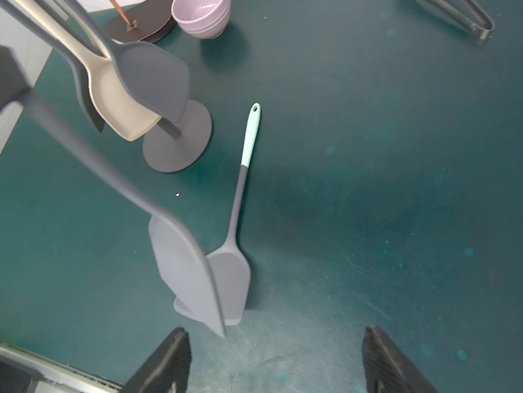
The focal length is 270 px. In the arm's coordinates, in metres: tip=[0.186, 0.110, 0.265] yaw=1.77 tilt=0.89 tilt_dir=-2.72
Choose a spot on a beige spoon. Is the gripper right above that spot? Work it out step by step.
Beige spoon: pixel (121, 111)
Spot straight below the gripper: (329, 321)
Error right in the picture: about -0.246 m
Error up in the picture: about 0.238 m
Picture right, in the arm's axes = (cos(yaw), sin(yaw)) = (cos(1.77), sin(1.77)) = (-0.198, 0.980)
Picture up, in the arm's axes = (-sin(yaw), cos(yaw)) = (-0.980, -0.198)
Move = error right * picture right + error up * picture up = -0.246 * (-0.198, 0.980) + 0.238 * (-0.980, -0.198) = (-0.185, -0.288) m
Target = tip + move = (0.186, 0.110) + (-0.185, -0.288) = (0.001, -0.178) m
Distance to move = sqrt((-0.185)^2 + (-0.288)^2) = 0.342 m
Lined up (within 0.02 m)? 0.342 >= 0.02, so no
